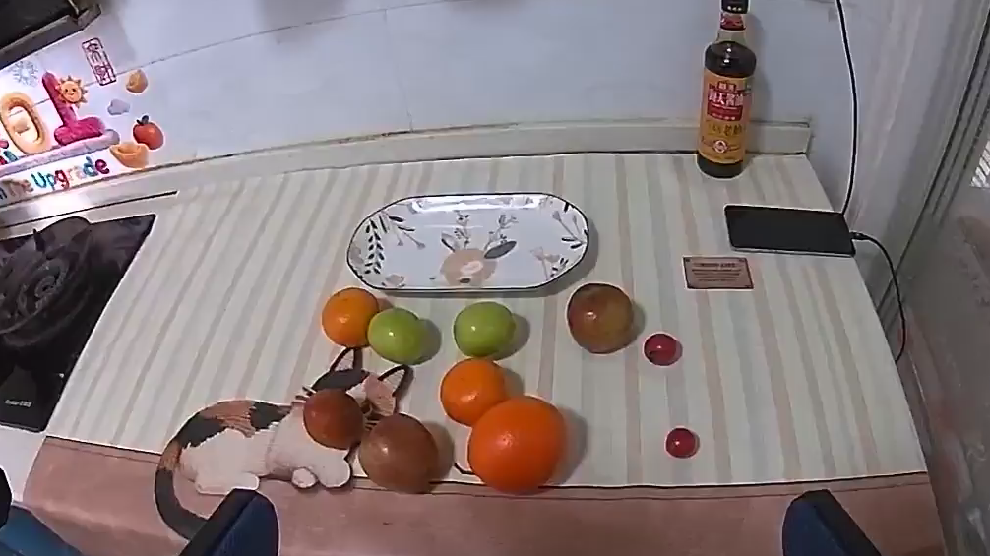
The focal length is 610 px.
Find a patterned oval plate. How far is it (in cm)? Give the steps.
Location: (461, 244)
Edge pixels: (349, 246), (588, 240)
Apparent size = √((588 − 349)² + (246 − 240)²) = 239 px
True size ≈ 28.4 cm
Depth = focal length × true size ÷ apparent size = 610 × 28.4 ÷ 239 = 72.5 cm
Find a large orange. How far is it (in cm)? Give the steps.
Location: (521, 440)
Edge pixels: (495, 487), (539, 399)
Apparent size = √((539 − 495)² + (487 − 399)²) = 98 px
True size ≈ 8.1 cm
Depth = focal length × true size ÷ apparent size = 610 × 8.1 ÷ 98 = 50.4 cm
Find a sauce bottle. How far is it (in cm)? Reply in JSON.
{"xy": [728, 58], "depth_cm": 64.2}
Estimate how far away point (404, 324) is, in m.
0.59
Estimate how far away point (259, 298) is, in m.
0.70
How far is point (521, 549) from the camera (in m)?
0.48
